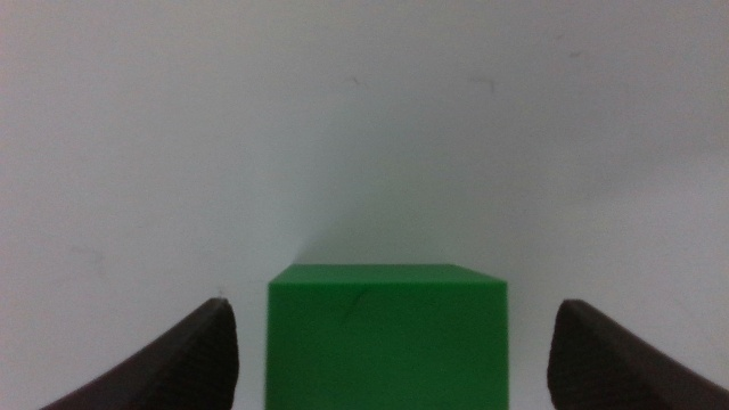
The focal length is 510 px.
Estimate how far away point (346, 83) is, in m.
0.16
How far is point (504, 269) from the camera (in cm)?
15.6
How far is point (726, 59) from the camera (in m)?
0.17
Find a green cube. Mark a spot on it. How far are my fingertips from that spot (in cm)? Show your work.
Where the fingertips would meet: pixel (388, 346), depth ≈ 11.9 cm
Green cube: pixel (387, 335), depth ≈ 11.0 cm
Forward = object depth - fingertip depth = 11.0 - 11.9 = -0.9 cm
Right of the fingertips ≈ -0.1 cm
Down from the fingertips ≈ -0.5 cm
Straight-line distance = sqrt(forward^2 + right^2 + down^2) = sqrt((-0.9)^2 + (-0.1)^2 + (-0.5)^2) = 1.0 cm
